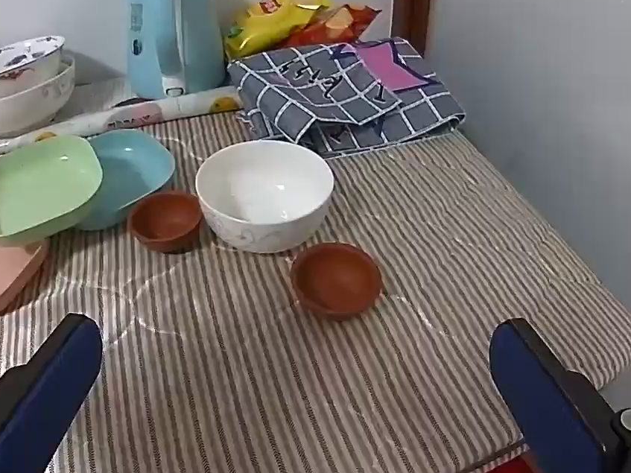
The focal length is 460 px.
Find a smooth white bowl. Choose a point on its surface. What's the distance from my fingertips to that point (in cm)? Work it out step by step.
Where the fingertips would meet: at (300, 315), depth ≈ 12.9 cm
Smooth white bowl: at (264, 196), depth ≈ 44.9 cm
Ahead = object depth − fingertip depth = 44.9 − 12.9 = 32.0 cm
Right of the fingertips ≈ -3.3 cm
Down from the fingertips ≈ -2.9 cm
Total distance = √(ahead² + right² + down²) = √(32.0² + (-3.3)² + (-2.9)²) = 32.3 cm
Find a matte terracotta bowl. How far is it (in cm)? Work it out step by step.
Pixel: (334, 277)
Edges: (291, 281), (381, 281)
Size in pixels = 381 − 291 = 90 px
Actual size ≈ 7.2 cm
Depth = focal length × actual size ÷ size in pixels = 460 × 7.2 ÷ 90 = 36.8 cm
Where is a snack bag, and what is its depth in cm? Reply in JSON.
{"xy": [293, 4], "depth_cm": 66.7}
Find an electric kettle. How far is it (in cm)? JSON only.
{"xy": [173, 55], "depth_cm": 55.2}
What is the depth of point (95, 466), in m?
0.25
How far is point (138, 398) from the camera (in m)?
0.30
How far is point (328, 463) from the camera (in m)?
0.27
